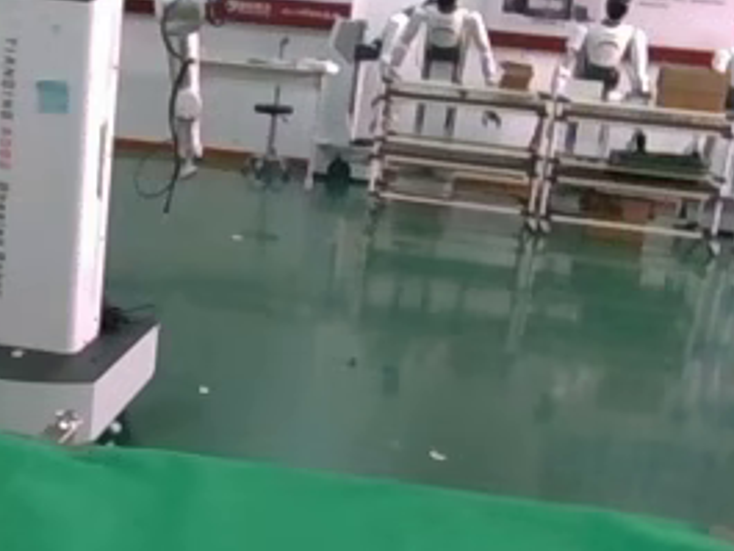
Out of pixel 358,438 and pixel 311,546, closest to the camera is pixel 311,546.
The distance of pixel 206,386 from pixel 358,438 is about fifty-three centimetres.
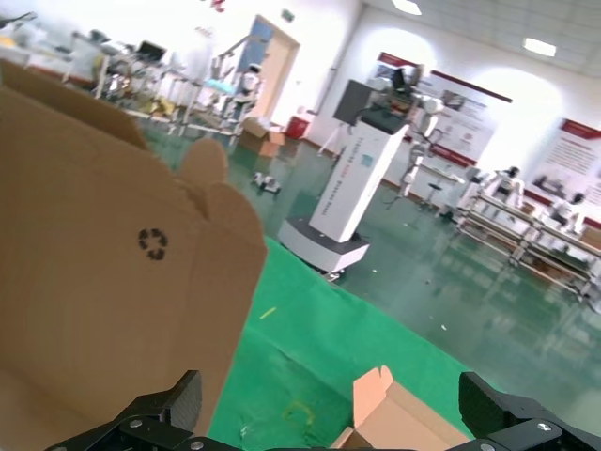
Out of pixel 432,412 and pixel 458,122, closest to the camera is pixel 432,412.
The distance of pixel 586,285 from pixel 432,412 is about five hundred ninety-seven centimetres.
